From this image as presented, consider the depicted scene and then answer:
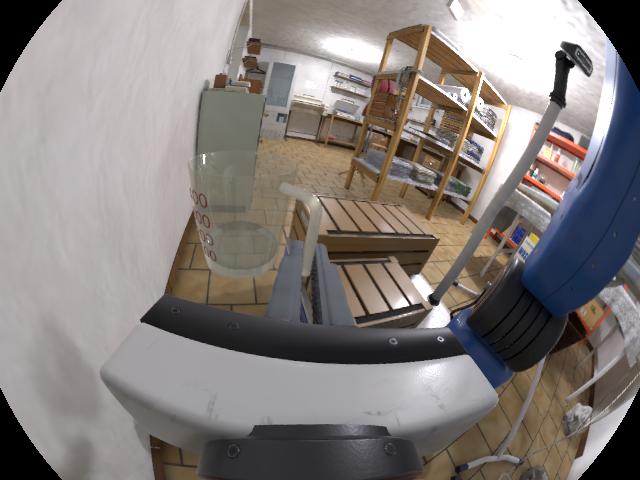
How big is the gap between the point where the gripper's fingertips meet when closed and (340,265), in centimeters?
37.4

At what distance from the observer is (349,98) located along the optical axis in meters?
4.45

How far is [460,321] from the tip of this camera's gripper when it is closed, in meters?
0.30

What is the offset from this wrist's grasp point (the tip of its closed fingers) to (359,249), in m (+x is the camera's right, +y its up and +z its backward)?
(0.129, -0.015, -0.411)

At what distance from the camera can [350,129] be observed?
497.5 cm

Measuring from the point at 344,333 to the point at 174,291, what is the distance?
961mm

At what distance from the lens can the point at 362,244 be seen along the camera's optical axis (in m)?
0.61

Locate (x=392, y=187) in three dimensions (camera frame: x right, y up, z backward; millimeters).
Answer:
(1085, 786, -2987)

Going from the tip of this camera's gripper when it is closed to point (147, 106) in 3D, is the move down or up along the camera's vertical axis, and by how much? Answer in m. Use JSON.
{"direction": "up", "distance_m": 0.393}

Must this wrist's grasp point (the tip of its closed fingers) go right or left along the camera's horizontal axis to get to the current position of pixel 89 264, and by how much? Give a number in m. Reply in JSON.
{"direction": "left", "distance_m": 0.430}

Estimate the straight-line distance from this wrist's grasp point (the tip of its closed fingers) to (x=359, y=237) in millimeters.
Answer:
401

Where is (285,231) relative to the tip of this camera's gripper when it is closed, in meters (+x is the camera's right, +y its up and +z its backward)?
(-0.209, 0.068, -1.142)

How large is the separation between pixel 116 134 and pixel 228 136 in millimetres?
888

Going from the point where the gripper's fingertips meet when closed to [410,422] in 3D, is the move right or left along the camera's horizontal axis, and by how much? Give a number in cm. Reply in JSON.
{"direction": "right", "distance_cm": 3.6}

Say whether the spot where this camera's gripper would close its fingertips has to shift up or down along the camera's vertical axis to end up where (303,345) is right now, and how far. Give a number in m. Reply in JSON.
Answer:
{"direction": "down", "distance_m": 0.022}

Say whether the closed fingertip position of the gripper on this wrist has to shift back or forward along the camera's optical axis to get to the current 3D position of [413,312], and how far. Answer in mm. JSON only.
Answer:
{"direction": "forward", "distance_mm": 263}

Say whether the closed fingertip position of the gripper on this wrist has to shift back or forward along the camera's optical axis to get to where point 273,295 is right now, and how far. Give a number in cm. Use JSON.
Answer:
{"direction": "back", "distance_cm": 10.0}

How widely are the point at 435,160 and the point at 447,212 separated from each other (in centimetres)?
88.1

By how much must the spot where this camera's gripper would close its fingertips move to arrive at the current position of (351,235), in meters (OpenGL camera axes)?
(0.100, 0.026, -0.376)

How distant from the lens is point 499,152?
2.27m
